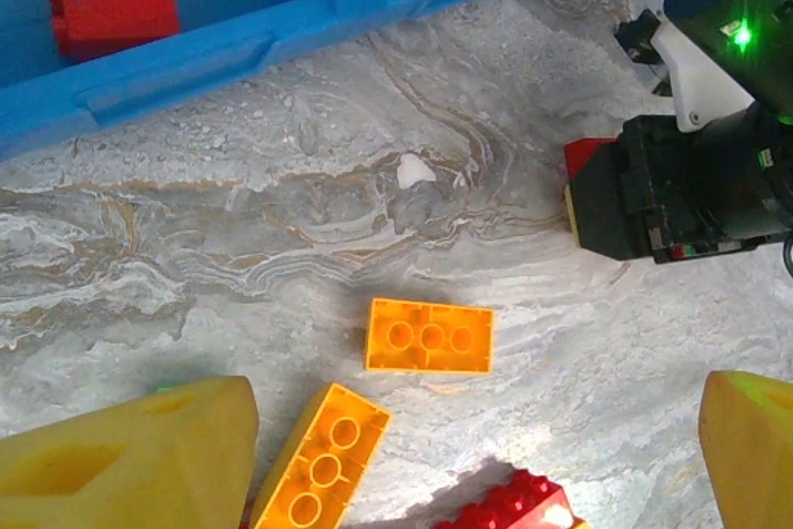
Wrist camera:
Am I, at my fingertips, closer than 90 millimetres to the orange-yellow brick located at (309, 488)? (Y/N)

N

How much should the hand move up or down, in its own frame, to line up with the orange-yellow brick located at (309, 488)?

148 millimetres down

